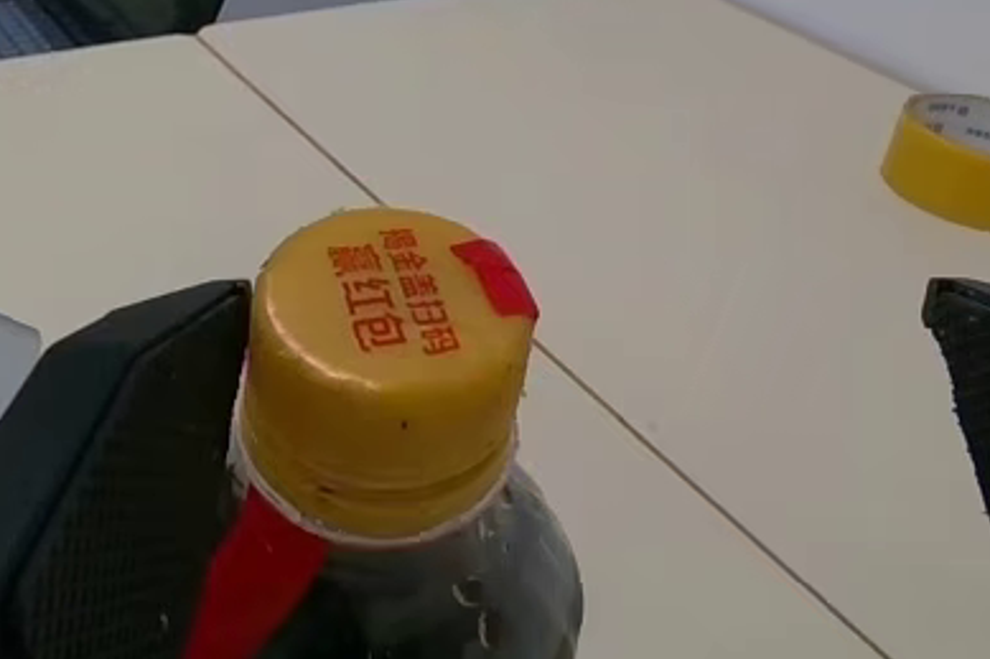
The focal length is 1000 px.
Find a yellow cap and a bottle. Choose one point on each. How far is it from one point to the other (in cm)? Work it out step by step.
Yellow cap: pixel (390, 319), depth ≈ 9.6 cm
Bottle: pixel (380, 650), depth ≈ 10.4 cm
Offset across the image ≈ 3.6 cm
Depth offset = 10.4 - 9.6 = 0.8 cm
Total distance = sqrt(offset across the image^2 + depth offset^2) = sqrt(3.6^2 + 0.8^2) = 3.7 cm
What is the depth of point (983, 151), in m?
0.489
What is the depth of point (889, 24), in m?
0.659
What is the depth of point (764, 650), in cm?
28.0
